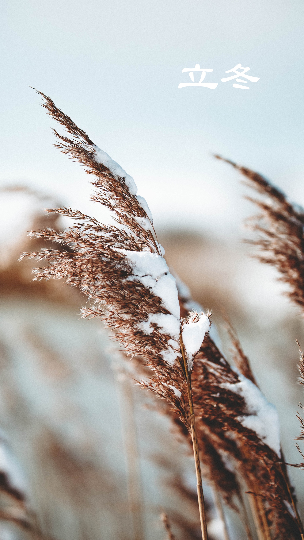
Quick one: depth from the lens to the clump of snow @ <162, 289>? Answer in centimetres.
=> It's 21.8 centimetres away.
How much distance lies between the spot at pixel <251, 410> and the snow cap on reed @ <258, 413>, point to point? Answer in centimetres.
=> I get 0.6 centimetres.
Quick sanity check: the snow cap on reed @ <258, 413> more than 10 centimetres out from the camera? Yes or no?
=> Yes
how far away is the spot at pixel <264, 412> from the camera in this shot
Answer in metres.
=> Looks like 0.270 metres.
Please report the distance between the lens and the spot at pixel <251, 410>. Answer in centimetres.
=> The camera is 27.0 centimetres from the spot at pixel <251, 410>.
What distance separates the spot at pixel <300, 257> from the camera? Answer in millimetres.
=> 370 millimetres from the camera.
